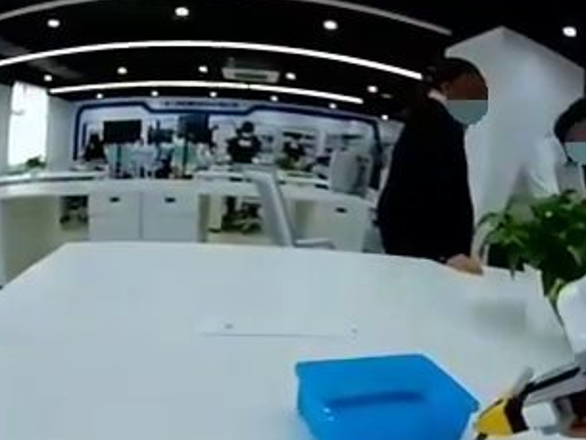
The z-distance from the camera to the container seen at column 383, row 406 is 417mm.
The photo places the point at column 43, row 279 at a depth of 737mm.
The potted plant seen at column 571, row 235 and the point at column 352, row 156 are 2969mm apart.
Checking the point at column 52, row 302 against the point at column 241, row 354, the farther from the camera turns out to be the point at column 52, row 302.
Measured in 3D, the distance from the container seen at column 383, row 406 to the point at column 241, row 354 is 203mm.
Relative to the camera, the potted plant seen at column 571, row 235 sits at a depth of 621mm.
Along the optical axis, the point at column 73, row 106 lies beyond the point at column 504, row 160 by 2688mm.
